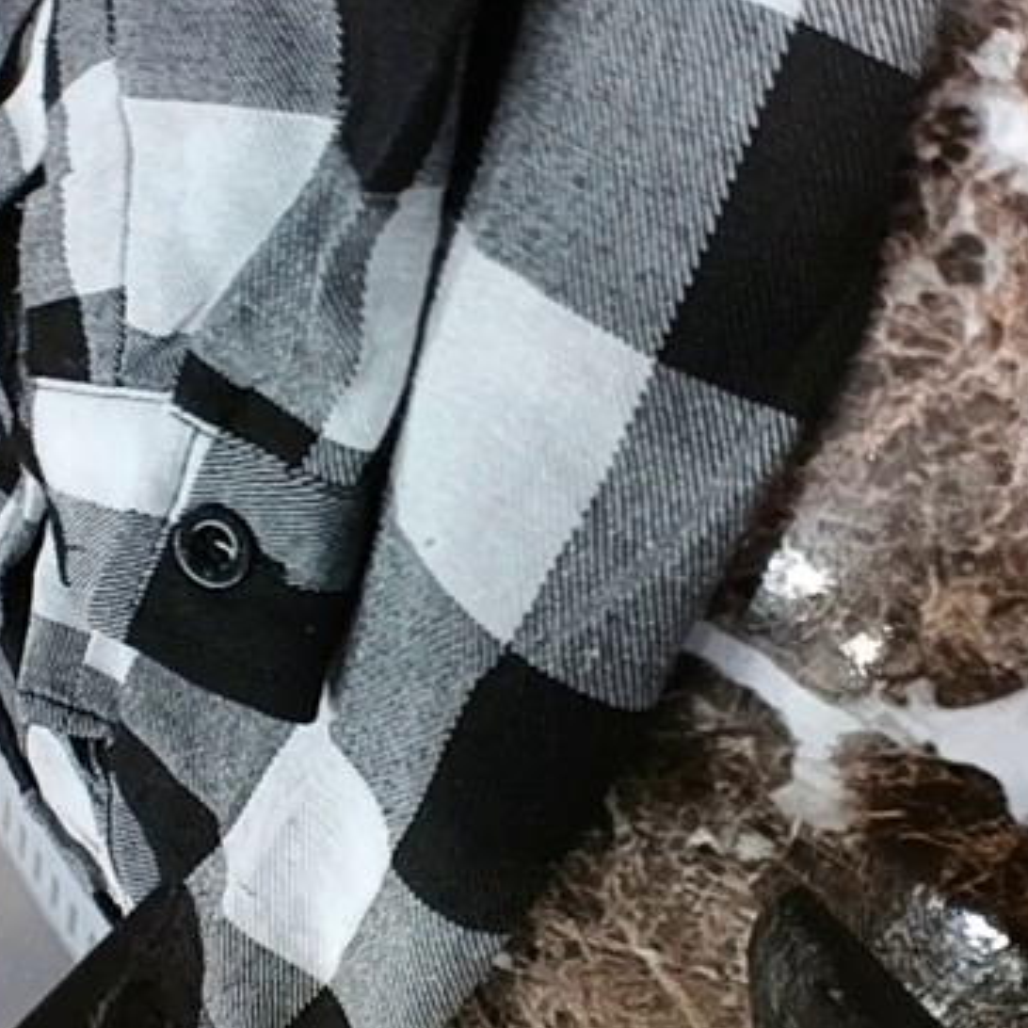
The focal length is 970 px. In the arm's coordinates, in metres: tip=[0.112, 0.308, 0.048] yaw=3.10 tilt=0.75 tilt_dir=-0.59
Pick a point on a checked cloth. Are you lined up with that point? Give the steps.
Checked cloth: at (402, 179)
Spot straight below the gripper: (655, 806)
Offset right in the picture ≈ -0.021 m
Offset up in the picture ≈ 0.081 m
Picture right, in the arm's axes = (cos(yaw), sin(yaw)) = (cos(3.10), sin(3.10)) = (-0.999, 0.042)
Picture up, in the arm's axes = (-sin(yaw), cos(yaw)) = (-0.042, -0.999)
Move = offset right · picture right + offset up · picture up = -0.021 · (-0.999, 0.042) + 0.081 · (-0.042, -0.999) = (0.018, -0.082) m
New position = tip + move = (0.112, 0.308) + (0.018, -0.082) = (0.130, 0.226) m
Distance to move = √(0.018² + (-0.082)²) = 0.084 m
Lined up (within 0.02 m)? 0.084 ≥ 0.02, so no
